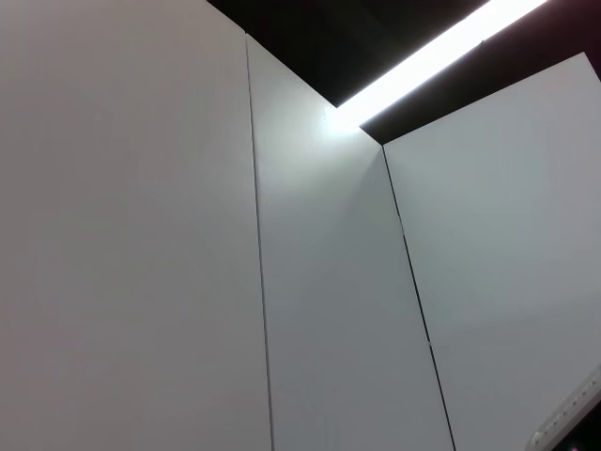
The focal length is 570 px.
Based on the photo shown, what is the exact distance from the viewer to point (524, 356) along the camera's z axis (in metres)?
0.86

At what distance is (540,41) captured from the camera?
2781mm

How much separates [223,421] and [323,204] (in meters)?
0.44

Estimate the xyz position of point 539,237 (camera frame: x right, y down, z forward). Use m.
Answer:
(0.392, 0.015, 0.923)

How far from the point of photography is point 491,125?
3.542 ft

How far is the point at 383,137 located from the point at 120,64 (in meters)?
2.83

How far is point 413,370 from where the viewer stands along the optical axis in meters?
0.87

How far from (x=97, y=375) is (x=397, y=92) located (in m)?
2.47

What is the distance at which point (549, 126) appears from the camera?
39.47 inches

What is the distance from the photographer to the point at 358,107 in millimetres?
2852

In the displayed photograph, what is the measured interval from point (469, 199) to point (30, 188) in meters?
0.78

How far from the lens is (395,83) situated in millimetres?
2673

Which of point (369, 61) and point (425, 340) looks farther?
point (369, 61)

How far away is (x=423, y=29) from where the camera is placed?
2.91m

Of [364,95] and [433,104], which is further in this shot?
[433,104]

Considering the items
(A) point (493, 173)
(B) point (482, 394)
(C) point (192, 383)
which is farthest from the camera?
(A) point (493, 173)

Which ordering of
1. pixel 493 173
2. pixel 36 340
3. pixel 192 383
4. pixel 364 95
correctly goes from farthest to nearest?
1. pixel 364 95
2. pixel 493 173
3. pixel 192 383
4. pixel 36 340

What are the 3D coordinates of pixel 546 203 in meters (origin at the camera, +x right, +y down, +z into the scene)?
(0.411, -0.040, 0.941)

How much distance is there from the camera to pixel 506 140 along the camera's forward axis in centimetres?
104.4

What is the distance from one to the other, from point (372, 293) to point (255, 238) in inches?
10.58

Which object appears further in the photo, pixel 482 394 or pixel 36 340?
pixel 482 394

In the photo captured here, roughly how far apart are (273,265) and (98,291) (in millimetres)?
263

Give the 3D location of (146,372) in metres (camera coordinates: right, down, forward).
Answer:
(-0.123, 0.120, 0.476)
